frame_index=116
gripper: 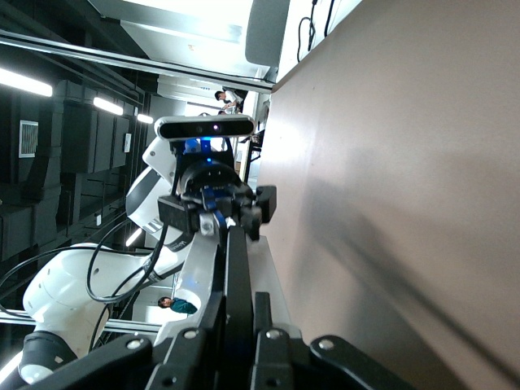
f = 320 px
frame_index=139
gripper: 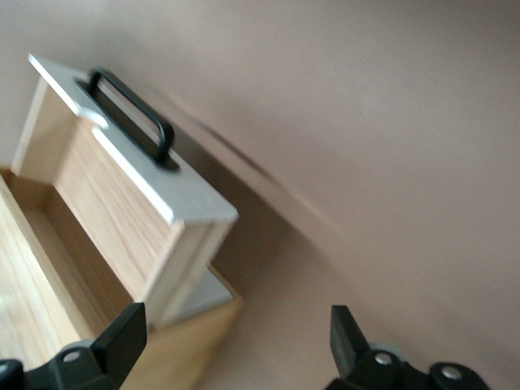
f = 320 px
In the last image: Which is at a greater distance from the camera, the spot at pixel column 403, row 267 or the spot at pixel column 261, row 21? the spot at pixel column 261, row 21
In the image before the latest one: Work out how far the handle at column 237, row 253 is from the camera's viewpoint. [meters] 0.182 m
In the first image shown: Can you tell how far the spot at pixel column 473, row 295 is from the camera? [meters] 0.200 m
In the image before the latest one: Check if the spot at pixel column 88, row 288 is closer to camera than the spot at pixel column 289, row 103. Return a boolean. true
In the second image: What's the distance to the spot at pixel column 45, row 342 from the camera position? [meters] 0.324 m
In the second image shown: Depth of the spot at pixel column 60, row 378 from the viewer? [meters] 0.095 m
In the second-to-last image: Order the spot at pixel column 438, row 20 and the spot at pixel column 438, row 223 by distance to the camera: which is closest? the spot at pixel column 438, row 223
